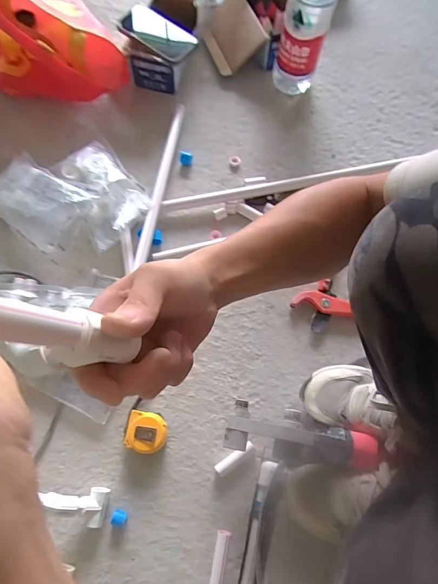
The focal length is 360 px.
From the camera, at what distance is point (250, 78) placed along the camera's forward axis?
87.2cm

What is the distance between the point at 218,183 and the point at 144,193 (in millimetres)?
152

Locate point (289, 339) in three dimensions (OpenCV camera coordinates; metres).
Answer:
(0.125, 0.092, 0.645)

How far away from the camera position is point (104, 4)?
98.5cm

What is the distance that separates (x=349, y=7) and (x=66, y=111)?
0.74 meters

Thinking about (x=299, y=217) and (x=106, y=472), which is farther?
(x=106, y=472)

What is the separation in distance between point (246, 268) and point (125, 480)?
16.69 inches

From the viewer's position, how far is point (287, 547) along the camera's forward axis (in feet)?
1.68

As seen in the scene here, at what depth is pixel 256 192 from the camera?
0.74 meters

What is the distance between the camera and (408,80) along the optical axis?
2.958ft

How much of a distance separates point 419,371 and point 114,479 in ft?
1.64

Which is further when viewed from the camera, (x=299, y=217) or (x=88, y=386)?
(x=299, y=217)

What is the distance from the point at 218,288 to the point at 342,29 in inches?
36.02

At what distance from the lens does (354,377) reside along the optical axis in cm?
57.2

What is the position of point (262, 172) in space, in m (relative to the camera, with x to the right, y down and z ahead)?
(0.088, -0.238, 0.790)

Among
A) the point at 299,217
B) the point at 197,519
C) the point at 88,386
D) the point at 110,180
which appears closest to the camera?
the point at 88,386

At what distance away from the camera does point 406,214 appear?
23.1 centimetres

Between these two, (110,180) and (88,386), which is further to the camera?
(110,180)

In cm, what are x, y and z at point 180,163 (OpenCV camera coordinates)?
(-8.2, -25.6, 78.2)

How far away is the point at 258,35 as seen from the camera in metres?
0.85

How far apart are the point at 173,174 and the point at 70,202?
0.741ft

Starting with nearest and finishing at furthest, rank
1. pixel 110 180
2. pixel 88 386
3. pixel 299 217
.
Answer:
pixel 88 386 < pixel 299 217 < pixel 110 180

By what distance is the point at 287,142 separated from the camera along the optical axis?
0.82 metres
